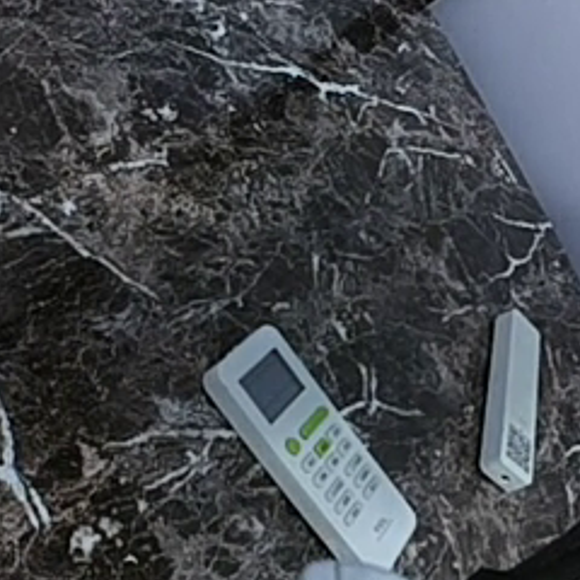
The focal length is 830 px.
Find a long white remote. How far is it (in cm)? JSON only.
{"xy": [274, 404], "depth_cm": 40.4}
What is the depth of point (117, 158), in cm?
42.2
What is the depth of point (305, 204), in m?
0.53
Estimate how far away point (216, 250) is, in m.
0.45
